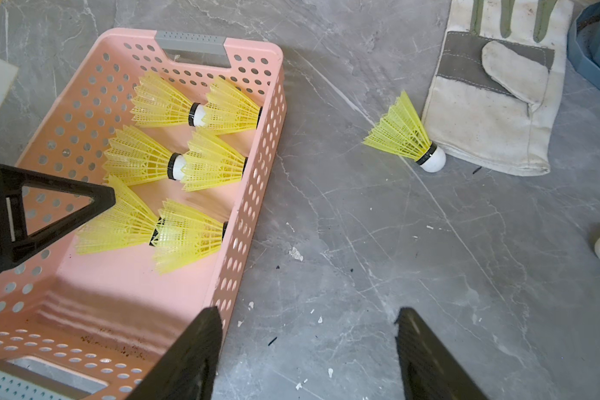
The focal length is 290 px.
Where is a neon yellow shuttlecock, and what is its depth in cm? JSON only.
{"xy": [397, 135], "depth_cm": 28.3}
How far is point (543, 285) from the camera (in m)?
0.26
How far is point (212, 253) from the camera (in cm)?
29.0
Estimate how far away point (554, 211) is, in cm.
28.0
